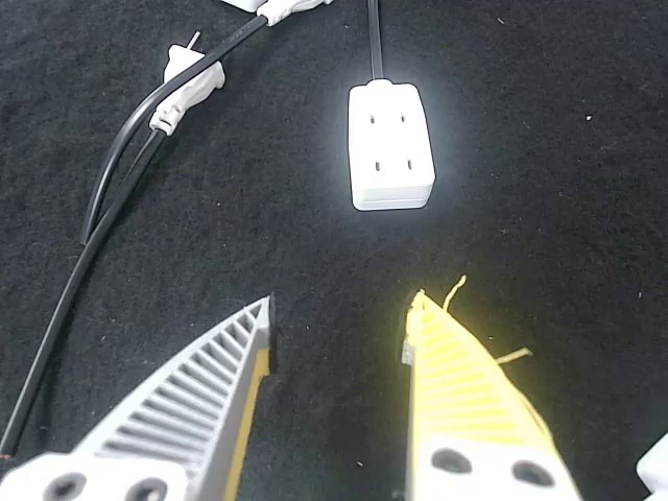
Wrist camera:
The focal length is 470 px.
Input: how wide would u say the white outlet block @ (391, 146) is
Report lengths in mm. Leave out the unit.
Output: 31
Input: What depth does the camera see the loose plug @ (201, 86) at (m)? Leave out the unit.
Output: 0.199
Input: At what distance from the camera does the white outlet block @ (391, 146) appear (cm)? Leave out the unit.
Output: 17.6
